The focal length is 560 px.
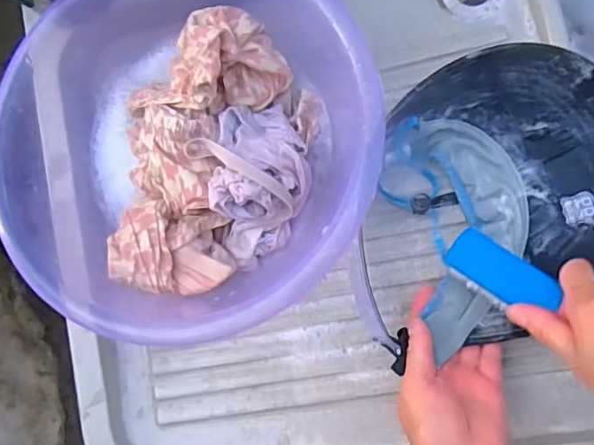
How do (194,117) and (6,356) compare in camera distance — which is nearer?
(194,117)

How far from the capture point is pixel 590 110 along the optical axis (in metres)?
0.453

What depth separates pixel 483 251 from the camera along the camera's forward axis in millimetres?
425

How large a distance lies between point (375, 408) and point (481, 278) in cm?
14.9

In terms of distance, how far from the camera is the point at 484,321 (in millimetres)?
445

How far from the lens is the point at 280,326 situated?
0.507 metres

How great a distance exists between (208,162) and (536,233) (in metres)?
0.278

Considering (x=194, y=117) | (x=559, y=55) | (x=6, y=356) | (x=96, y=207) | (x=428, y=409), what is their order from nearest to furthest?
(x=428, y=409) < (x=559, y=55) < (x=194, y=117) < (x=96, y=207) < (x=6, y=356)

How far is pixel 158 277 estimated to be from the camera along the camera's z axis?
18.51 inches

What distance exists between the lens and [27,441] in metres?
1.319

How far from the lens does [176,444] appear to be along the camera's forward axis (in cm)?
51.4

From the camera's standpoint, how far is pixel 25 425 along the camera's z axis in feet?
4.331

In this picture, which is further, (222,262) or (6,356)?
(6,356)

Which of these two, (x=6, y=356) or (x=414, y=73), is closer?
(x=414, y=73)

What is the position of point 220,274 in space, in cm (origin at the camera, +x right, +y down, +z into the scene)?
(-6.6, 4.5, 48.0)

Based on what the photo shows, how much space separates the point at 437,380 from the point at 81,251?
1.103 feet

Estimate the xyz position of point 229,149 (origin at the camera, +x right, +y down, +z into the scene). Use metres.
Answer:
(-0.055, -0.059, 0.449)

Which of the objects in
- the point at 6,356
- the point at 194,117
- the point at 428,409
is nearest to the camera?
the point at 428,409

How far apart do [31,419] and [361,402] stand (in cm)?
112.8

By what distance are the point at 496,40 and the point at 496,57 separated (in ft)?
0.309

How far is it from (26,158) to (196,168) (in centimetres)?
15.0

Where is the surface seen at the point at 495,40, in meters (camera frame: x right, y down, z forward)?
(0.180, -0.166, 0.511)

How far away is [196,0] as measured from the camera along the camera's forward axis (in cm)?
52.5
